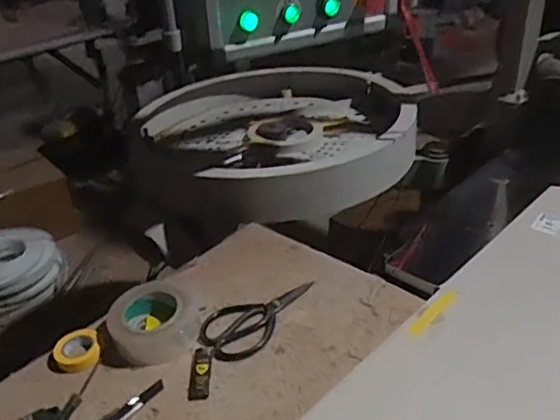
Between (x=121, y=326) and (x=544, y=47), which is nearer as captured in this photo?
(x=121, y=326)

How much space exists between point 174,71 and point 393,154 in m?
1.403

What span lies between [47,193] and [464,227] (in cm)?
228.4

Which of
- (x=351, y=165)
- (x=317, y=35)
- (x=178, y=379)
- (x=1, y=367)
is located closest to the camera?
(x=178, y=379)

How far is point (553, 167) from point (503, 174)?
0.112 metres

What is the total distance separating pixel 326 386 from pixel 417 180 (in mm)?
848

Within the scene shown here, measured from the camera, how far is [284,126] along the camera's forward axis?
4.667 feet

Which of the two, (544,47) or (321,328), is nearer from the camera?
(321,328)

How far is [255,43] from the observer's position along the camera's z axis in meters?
0.888

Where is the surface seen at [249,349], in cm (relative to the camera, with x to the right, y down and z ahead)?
(-4.2, 19.5, 79.6)

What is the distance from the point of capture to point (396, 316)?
82.6cm

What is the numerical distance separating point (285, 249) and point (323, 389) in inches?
13.36

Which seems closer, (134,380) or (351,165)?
(134,380)

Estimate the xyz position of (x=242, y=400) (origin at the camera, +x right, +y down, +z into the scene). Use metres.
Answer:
(-0.047, 0.238, 0.711)

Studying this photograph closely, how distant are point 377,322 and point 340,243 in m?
0.728

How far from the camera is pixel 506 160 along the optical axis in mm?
1254

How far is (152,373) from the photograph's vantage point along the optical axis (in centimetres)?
76.8

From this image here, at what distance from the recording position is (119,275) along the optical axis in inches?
99.94

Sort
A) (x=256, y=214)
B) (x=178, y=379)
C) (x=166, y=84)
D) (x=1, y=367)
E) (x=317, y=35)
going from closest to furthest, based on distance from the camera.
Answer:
(x=178, y=379) → (x=317, y=35) → (x=256, y=214) → (x=1, y=367) → (x=166, y=84)

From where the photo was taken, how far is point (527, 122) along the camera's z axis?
1.176 metres

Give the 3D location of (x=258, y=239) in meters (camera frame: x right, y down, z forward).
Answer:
(-0.040, 0.053, 1.036)

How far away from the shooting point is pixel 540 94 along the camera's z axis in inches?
44.85

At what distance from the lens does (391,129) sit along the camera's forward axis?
1195 mm
